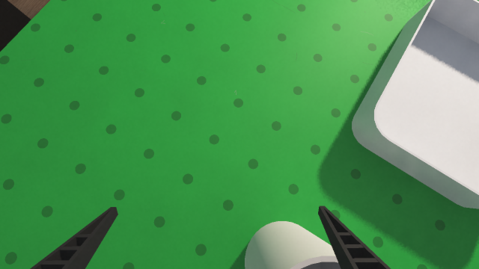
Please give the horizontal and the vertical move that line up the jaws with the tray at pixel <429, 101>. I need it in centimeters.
right by 23.9 cm and up by 1.4 cm
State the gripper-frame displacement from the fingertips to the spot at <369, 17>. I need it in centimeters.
right by 18.1 cm, up by 10.8 cm and forward by 23.3 cm
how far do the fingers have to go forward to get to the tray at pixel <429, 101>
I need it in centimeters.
~16.6 cm
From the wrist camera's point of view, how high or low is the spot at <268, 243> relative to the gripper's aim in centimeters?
down by 6.7 cm
